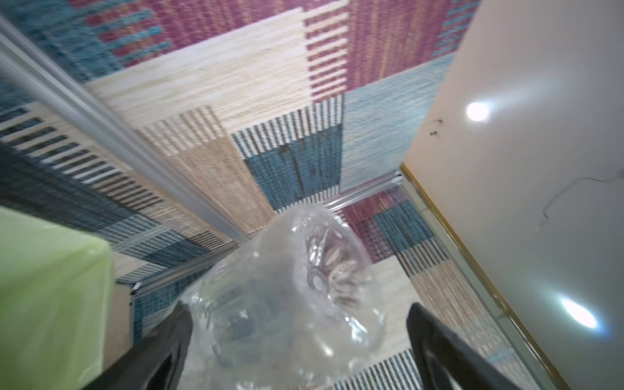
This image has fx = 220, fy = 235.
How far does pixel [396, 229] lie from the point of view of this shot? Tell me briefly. Around 685 mm.
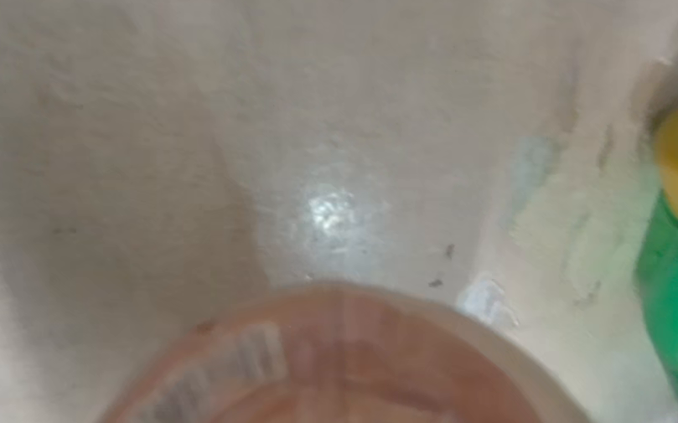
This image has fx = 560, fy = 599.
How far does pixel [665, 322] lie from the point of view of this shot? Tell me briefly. Around 151 mm.
